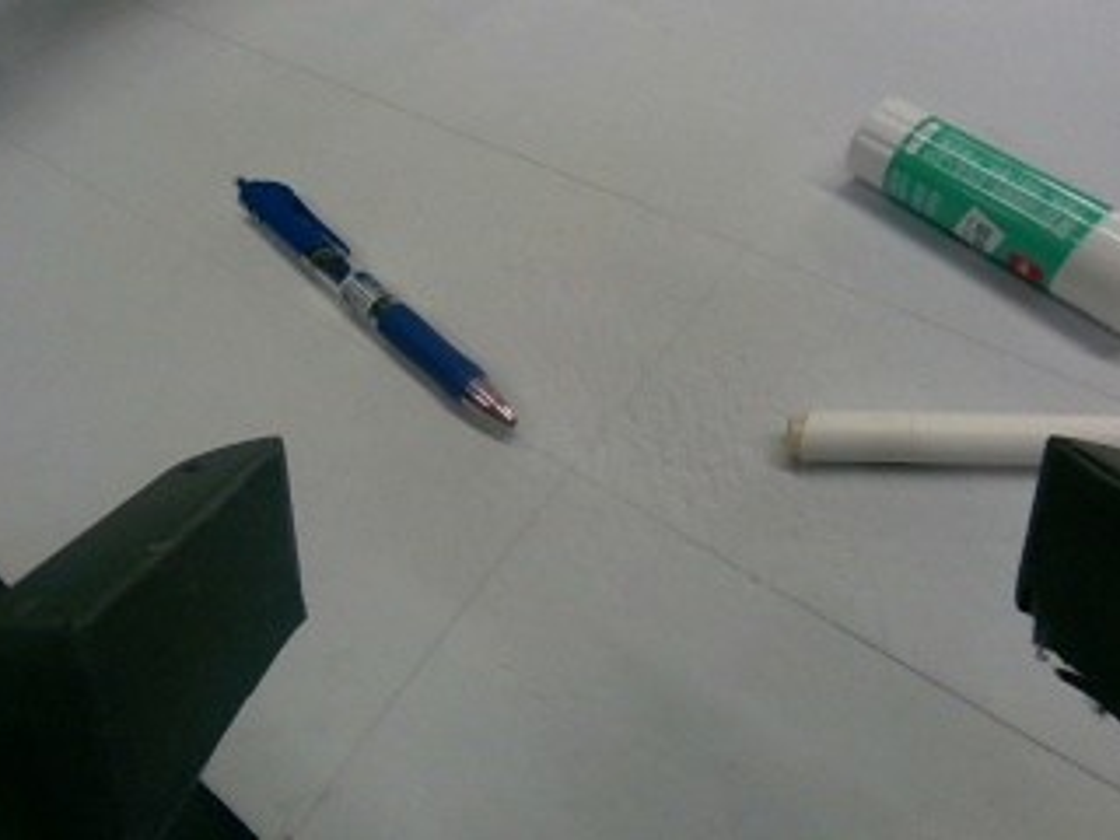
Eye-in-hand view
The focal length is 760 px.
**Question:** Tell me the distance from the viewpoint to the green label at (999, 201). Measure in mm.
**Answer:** 209

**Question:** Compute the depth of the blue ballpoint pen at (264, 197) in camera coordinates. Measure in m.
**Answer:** 0.260

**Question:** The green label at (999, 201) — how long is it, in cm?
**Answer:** 5.4

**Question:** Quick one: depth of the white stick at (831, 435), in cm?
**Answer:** 18.9

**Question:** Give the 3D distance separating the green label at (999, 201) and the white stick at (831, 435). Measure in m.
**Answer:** 0.085

